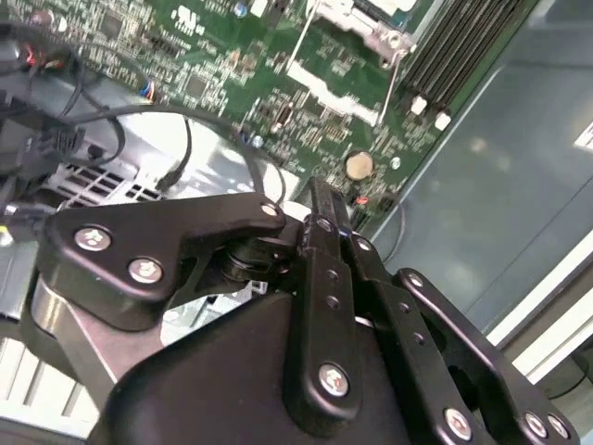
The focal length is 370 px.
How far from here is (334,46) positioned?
0.770 ft

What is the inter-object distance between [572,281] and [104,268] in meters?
0.16

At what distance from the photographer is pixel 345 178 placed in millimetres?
274

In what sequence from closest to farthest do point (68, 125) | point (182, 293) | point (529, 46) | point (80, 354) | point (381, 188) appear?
point (80, 354) < point (182, 293) < point (68, 125) < point (529, 46) < point (381, 188)

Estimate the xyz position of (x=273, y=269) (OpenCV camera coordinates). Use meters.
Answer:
(-0.007, 0.015, 0.116)

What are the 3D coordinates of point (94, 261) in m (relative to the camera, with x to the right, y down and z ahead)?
(-0.036, 0.007, 0.065)

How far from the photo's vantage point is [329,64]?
239 millimetres

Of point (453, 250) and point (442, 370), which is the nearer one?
point (442, 370)

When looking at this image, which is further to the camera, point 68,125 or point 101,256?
point 68,125

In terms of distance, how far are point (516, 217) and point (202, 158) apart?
20.7 cm

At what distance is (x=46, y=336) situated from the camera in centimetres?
7.3

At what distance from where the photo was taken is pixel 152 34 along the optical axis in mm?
225

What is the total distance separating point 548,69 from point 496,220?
93 millimetres

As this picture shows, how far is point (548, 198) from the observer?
16.1 centimetres

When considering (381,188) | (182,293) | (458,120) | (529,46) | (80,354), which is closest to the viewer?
(80,354)

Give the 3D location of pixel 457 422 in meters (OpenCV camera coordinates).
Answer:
(0.029, 0.037, 0.066)

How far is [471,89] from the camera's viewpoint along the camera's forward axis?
0.820ft

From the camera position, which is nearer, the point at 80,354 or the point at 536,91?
the point at 80,354

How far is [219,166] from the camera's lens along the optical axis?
0.28 meters

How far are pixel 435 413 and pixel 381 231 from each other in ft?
0.74

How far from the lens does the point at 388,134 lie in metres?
0.26

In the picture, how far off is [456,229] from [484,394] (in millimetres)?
129
